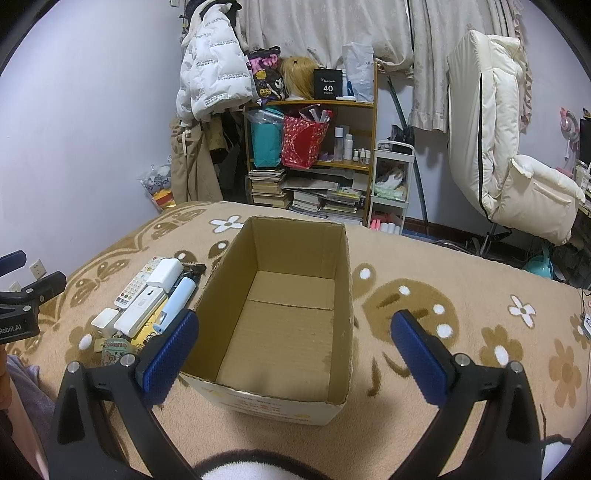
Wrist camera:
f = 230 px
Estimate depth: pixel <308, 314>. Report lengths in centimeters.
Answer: Roughly 32.9 centimeters.
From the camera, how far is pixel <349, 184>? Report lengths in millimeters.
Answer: Its depth is about 1210 millimeters.
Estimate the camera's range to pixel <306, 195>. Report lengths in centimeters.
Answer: That's 125.8 centimeters.
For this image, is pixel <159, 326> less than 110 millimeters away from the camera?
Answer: no
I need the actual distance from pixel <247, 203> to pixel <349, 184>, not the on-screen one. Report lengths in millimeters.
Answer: 636 millimeters or so.
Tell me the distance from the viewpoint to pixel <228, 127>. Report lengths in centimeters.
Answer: That's 121.9 centimeters.
